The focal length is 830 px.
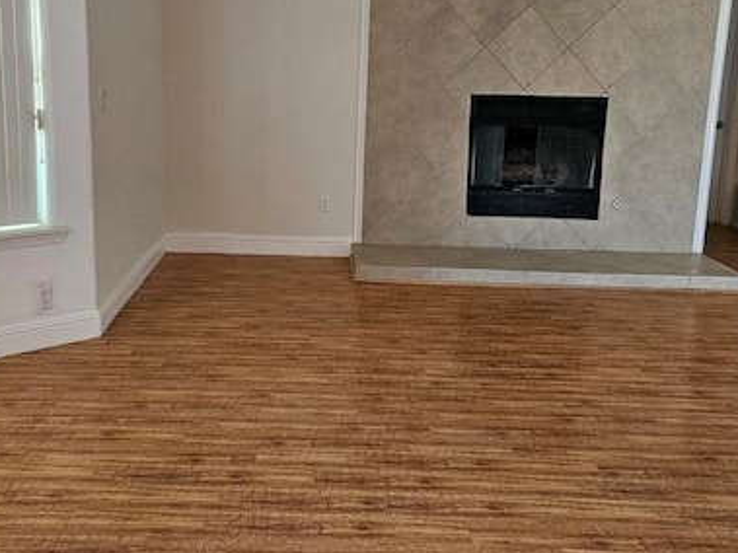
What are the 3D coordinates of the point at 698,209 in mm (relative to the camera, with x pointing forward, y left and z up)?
(6148, -2413, 497)

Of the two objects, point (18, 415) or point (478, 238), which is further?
point (478, 238)

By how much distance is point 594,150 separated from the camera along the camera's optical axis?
604 cm

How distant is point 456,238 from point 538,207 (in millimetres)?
648

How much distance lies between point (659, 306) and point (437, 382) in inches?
79.5

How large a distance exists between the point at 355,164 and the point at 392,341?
2004 millimetres

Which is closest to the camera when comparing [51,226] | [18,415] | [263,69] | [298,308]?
[18,415]

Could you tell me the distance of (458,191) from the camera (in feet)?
19.7

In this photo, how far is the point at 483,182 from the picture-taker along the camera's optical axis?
238 inches

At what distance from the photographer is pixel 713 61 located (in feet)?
19.4

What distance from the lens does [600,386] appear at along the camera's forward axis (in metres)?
3.84

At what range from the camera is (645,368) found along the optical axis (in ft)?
13.4

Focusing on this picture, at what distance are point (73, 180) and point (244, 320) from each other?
1.19 metres

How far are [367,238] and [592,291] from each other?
164 cm

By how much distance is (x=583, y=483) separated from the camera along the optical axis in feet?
9.61

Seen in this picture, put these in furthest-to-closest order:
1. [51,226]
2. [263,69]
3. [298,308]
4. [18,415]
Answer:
[263,69] → [298,308] → [51,226] → [18,415]

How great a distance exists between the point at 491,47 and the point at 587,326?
2201mm

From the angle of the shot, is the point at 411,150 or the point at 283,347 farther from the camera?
the point at 411,150

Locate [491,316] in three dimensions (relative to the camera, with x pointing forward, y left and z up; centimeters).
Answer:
(484, -71, -23)

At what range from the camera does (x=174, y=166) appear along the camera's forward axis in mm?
5904

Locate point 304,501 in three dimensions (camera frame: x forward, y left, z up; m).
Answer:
(2.71, 0.21, -0.72)

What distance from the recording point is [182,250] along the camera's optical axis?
6.04m
